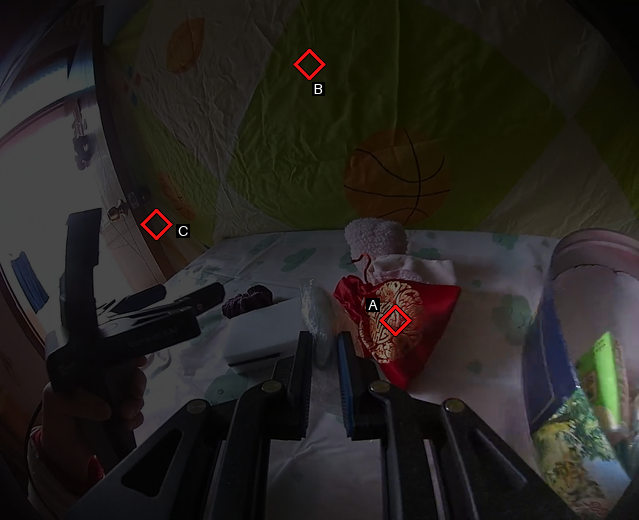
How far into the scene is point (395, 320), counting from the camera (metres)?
0.167 m.
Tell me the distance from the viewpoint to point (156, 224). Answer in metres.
0.676 m.
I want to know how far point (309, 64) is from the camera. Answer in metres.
0.225 m.
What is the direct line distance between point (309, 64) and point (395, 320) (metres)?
0.312 m.
